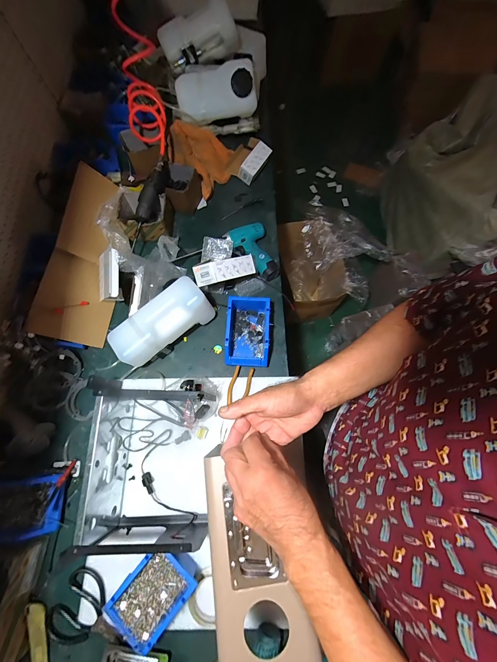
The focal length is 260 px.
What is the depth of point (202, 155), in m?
0.836
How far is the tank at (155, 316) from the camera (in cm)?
69.1
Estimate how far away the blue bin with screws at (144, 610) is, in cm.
54.4
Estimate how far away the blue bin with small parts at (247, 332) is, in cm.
72.1
